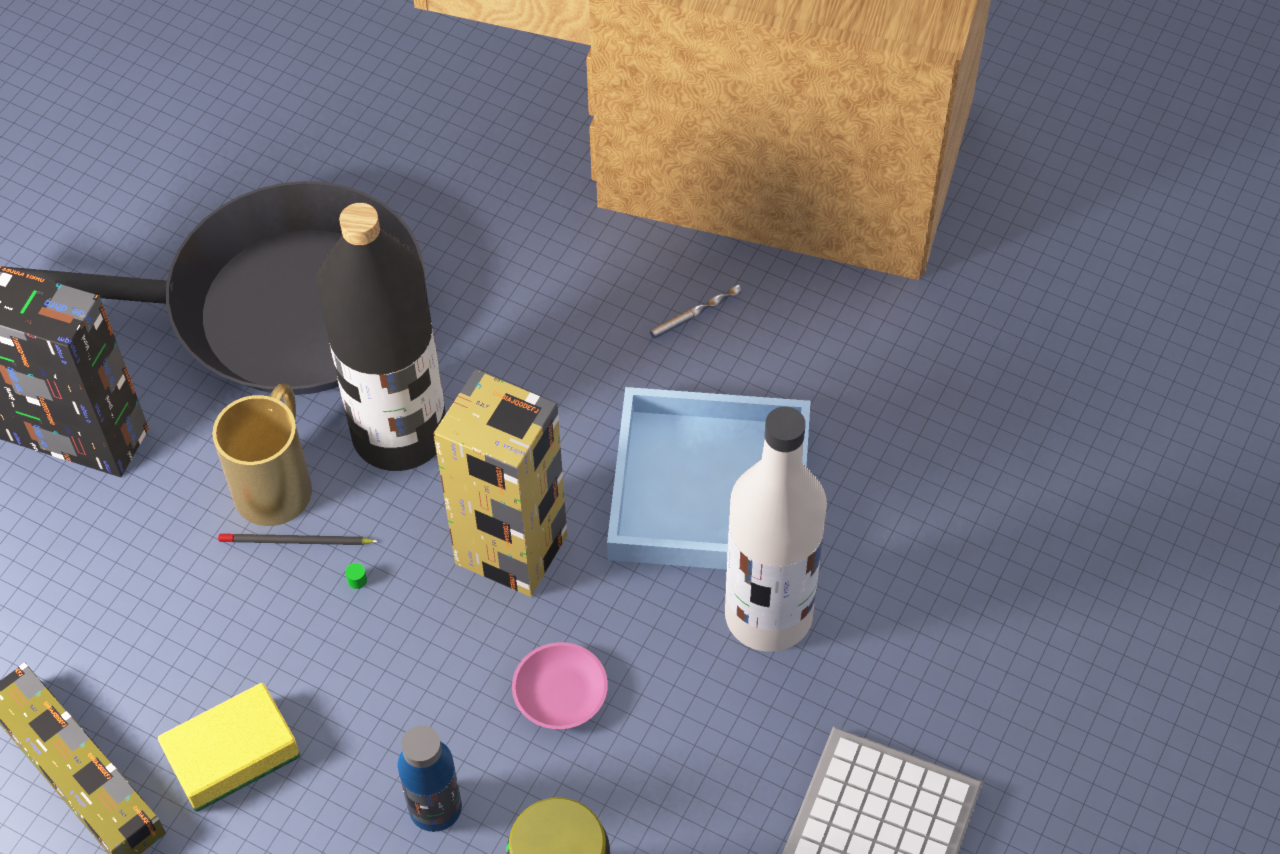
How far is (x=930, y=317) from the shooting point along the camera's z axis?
2027 millimetres

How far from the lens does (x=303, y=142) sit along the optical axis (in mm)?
2149

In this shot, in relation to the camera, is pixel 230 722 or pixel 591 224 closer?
pixel 230 722

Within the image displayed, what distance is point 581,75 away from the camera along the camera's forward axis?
7.197ft

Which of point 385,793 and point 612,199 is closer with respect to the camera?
point 385,793

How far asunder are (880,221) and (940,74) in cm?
21.4

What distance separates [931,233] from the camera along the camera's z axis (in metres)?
2.006

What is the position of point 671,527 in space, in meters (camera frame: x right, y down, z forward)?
(0.028, 0.089, 1.903)

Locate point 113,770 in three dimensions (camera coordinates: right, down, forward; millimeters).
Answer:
(-426, 278, 1744)

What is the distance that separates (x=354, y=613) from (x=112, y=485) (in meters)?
0.261

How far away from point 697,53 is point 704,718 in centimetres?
57.4

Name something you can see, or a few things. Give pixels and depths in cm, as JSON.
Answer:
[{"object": "bowl", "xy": [559, 685], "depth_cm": 182.0}, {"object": "cap", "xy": [356, 576], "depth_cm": 186.3}]

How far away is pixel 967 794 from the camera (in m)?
1.753

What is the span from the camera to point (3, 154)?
2144mm

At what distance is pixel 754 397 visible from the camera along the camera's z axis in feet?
6.373

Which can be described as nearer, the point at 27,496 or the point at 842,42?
the point at 842,42

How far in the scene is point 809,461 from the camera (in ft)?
6.372

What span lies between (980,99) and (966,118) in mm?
49
